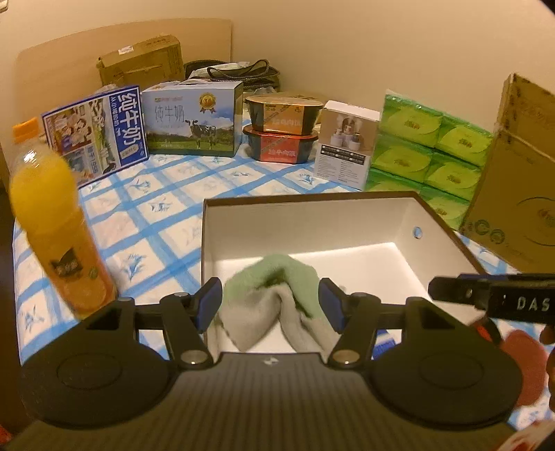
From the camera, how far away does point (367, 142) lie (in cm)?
54.2

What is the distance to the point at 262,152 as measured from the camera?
687 mm

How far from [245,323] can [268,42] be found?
5.007 feet

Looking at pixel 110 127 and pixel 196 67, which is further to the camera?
pixel 196 67

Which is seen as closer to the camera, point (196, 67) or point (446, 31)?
point (446, 31)

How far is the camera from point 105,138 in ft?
1.822

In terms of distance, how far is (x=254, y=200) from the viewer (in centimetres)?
34.3

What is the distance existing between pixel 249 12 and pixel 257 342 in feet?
5.687

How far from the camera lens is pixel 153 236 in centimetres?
43.6

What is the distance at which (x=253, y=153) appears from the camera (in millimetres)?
706

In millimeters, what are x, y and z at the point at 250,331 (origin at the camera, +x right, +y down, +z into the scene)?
(-22, 130, 282)

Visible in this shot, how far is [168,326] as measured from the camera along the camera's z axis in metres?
0.075

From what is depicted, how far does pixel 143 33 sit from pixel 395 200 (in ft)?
4.855

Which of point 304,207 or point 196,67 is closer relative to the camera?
point 304,207

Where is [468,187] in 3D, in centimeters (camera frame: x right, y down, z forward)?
(44.3, -7.1, 45.1)

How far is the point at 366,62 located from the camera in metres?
0.956

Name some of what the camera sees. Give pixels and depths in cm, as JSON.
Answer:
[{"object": "white box", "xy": [399, 222], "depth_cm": 42.1}, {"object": "blue-checked cloth", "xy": [146, 215], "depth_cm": 48.3}]

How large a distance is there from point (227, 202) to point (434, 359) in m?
0.310
